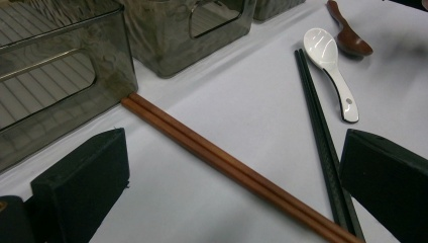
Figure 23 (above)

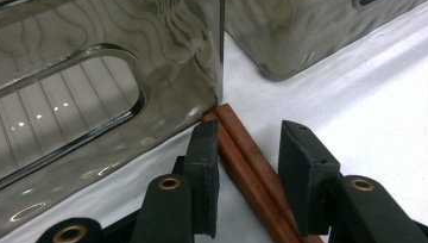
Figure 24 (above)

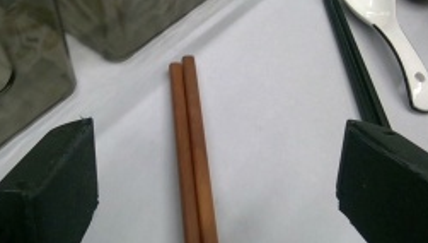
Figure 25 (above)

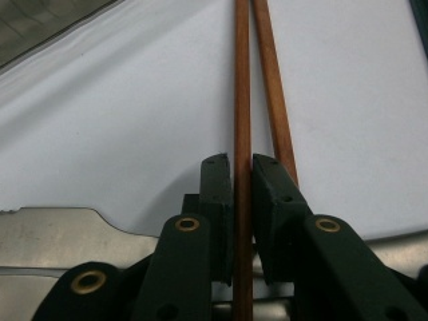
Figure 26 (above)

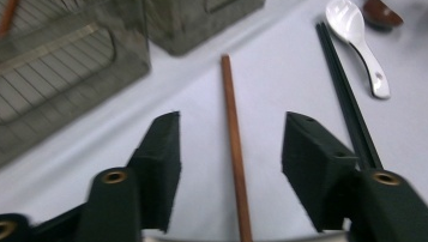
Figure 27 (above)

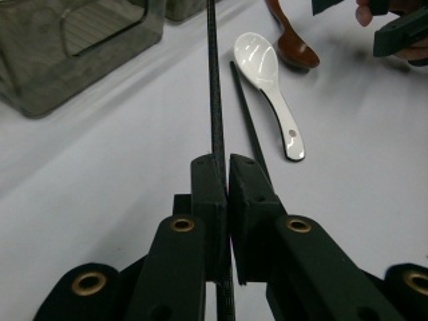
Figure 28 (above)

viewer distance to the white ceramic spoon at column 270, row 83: 0.25m
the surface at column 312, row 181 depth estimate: 0.21m
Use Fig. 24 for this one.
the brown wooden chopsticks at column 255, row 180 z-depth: 0.09m
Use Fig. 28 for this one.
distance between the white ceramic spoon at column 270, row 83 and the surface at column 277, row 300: 0.21m
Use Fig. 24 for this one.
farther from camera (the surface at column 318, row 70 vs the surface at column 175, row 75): the surface at column 318, row 70
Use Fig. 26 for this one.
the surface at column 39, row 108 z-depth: 0.12m
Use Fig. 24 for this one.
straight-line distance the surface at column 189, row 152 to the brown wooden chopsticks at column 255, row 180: 0.03m
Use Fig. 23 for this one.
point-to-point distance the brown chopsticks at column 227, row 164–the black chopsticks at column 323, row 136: 0.09m
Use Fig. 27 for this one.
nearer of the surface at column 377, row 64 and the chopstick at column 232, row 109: the chopstick at column 232, row 109
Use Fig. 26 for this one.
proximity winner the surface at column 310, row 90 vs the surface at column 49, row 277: the surface at column 49, row 277
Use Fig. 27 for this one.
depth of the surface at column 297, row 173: 0.09m
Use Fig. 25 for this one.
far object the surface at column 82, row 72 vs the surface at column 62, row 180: the surface at column 82, row 72
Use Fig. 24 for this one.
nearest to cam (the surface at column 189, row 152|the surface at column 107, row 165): the surface at column 189, row 152
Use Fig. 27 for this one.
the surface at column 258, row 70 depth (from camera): 0.24m
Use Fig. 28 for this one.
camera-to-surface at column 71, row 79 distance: 0.19m
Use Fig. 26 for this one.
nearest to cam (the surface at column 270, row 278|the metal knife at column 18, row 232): the surface at column 270, row 278
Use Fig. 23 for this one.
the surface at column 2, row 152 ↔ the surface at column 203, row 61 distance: 0.18m
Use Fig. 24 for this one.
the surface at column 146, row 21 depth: 0.06m
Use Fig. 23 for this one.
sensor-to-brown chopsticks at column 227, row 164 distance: 0.16m
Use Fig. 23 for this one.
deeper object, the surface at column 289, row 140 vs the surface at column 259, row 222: the surface at column 289, row 140
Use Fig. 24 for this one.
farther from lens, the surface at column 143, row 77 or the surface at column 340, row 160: the surface at column 340, row 160
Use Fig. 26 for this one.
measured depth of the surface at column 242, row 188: 0.09m
